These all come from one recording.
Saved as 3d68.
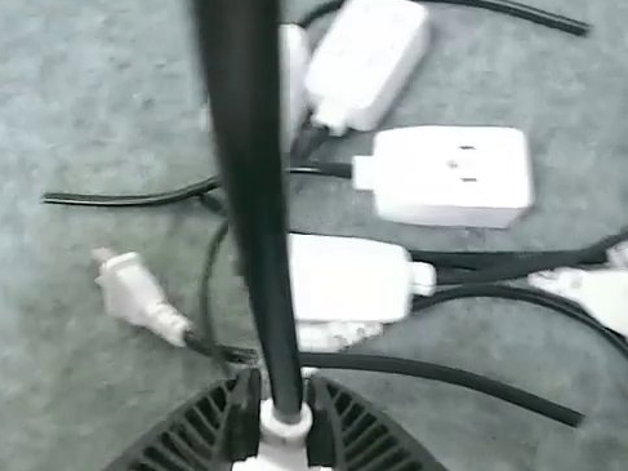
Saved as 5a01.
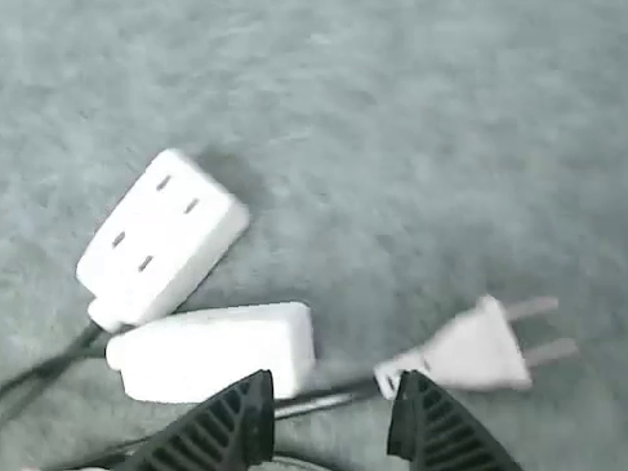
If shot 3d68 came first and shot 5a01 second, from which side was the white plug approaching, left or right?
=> right
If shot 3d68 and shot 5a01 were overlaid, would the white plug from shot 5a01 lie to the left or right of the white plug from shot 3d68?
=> left
